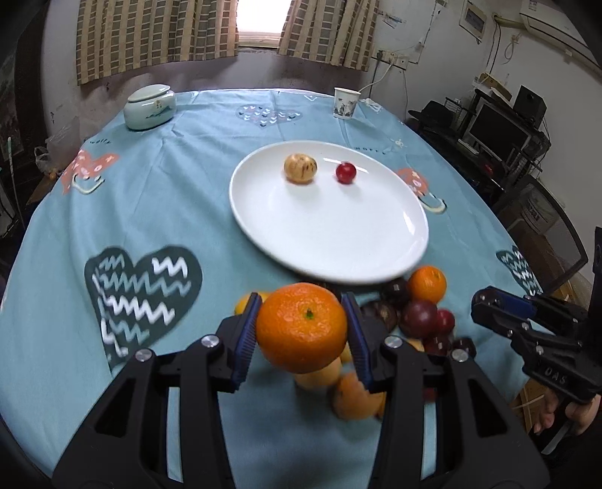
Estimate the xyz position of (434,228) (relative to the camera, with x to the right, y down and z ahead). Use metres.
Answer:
(0.211, -0.017, 0.322)

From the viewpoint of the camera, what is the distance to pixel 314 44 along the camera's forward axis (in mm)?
774

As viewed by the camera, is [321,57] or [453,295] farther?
[321,57]

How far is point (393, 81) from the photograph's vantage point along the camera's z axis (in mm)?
1071

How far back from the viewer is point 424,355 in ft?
0.232

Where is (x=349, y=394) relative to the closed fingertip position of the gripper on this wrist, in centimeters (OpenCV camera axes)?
(3.5, 7.6, 0.4)

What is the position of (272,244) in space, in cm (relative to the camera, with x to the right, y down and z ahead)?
(-2.9, 0.6, 23.9)

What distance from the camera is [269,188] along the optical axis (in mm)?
301

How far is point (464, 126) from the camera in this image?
1.208 metres

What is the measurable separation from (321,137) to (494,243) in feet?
1.364

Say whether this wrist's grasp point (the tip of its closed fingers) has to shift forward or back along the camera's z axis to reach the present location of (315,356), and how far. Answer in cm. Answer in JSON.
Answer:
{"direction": "back", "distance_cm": 4.2}

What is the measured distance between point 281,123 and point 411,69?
119.4 cm

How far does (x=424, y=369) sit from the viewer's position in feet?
0.212

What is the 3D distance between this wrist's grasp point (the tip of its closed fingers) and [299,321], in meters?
0.038

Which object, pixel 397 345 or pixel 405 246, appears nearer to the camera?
pixel 397 345

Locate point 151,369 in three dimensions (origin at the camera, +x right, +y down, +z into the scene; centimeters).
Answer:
(-5.1, 4.5, 5.7)

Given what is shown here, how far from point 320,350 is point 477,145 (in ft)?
5.898

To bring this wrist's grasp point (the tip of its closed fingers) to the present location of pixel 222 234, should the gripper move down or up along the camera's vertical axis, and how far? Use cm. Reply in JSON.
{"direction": "up", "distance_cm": 4.0}

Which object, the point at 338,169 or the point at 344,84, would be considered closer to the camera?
the point at 338,169

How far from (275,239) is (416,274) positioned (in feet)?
0.509

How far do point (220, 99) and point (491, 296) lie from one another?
2.339 feet

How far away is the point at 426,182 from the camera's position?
1.340 ft

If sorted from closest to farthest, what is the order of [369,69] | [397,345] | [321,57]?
[397,345] → [321,57] → [369,69]

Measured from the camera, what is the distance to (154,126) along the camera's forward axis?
40.6 centimetres

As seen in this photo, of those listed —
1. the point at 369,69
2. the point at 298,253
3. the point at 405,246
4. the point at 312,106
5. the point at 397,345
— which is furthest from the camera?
the point at 369,69

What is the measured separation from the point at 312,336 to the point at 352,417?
104 mm

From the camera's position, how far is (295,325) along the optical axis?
9.1 centimetres
